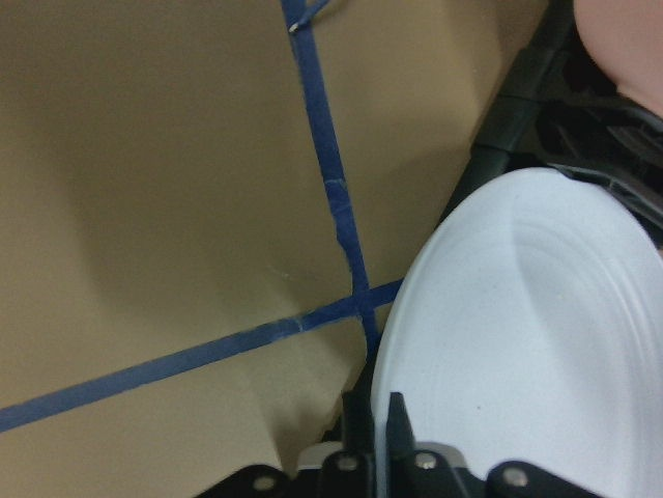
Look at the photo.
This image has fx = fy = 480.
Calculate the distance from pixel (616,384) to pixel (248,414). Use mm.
They're about 176 mm apart.
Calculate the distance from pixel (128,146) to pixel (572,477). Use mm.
They're about 236 mm apart.
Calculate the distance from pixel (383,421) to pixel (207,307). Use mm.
They're about 102 mm apart.
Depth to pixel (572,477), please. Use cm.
Looks like 21.3 cm.
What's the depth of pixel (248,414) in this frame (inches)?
The depth is 8.8 in.
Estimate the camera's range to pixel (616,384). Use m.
Roughly 0.228 m from the viewpoint.
